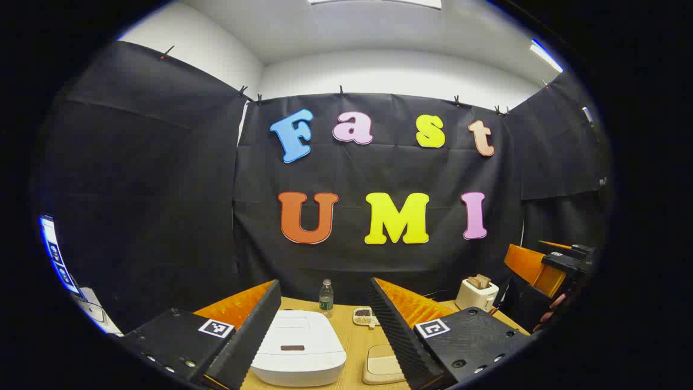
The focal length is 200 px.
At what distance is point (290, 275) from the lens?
2.918 feet

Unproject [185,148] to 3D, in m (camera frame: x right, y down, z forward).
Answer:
(-0.718, -0.251, 0.612)

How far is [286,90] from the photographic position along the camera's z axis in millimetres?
1380

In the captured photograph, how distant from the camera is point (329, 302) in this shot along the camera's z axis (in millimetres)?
648

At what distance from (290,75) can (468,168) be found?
1686 millimetres

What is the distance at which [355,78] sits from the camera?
4.486 feet

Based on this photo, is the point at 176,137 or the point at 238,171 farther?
the point at 238,171

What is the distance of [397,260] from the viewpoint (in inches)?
35.43

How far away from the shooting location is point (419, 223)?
3.027 feet

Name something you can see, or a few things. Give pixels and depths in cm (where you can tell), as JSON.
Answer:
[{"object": "water bottle", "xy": [325, 298]}, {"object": "white rice cooker", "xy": [299, 354]}, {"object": "wooden table", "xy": [356, 340], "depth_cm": 48.3}]

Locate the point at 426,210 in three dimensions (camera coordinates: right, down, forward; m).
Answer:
(0.415, 0.090, 0.927)

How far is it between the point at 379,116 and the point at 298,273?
1061mm

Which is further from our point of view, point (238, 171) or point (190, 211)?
point (238, 171)

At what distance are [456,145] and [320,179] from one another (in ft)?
2.588

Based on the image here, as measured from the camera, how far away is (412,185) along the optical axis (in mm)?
951

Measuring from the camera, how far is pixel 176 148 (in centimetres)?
56.1

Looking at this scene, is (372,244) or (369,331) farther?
(372,244)

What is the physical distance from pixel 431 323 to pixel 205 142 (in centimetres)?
104.1
